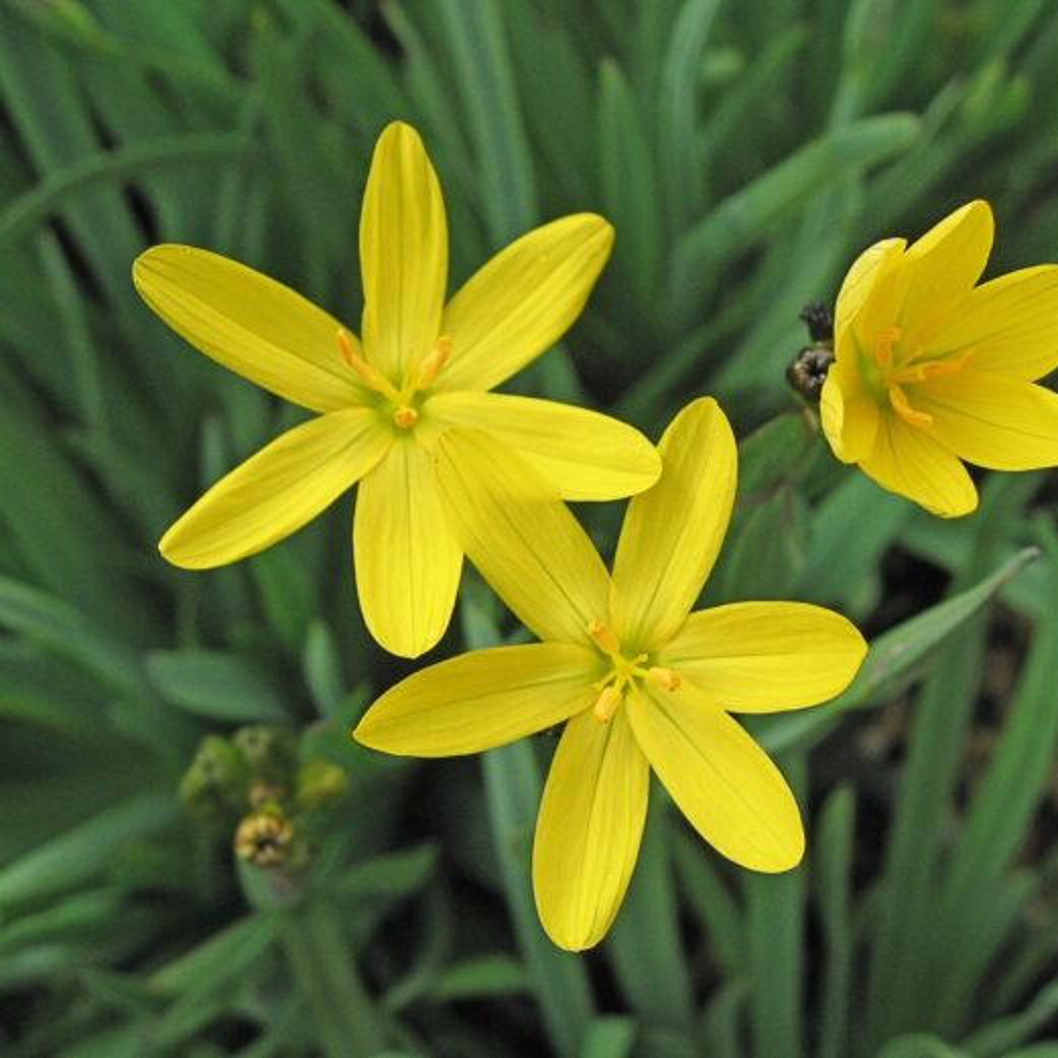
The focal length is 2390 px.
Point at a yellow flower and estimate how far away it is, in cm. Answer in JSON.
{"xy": [624, 671], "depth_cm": 13.5}
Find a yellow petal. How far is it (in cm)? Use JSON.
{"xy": [403, 252], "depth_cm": 14.1}
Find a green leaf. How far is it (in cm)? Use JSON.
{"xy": [894, 658], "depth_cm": 14.4}
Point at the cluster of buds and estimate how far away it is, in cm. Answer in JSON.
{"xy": [260, 792], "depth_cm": 13.9}
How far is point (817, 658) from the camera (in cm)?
13.0
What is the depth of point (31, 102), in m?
0.182
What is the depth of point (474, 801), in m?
0.180
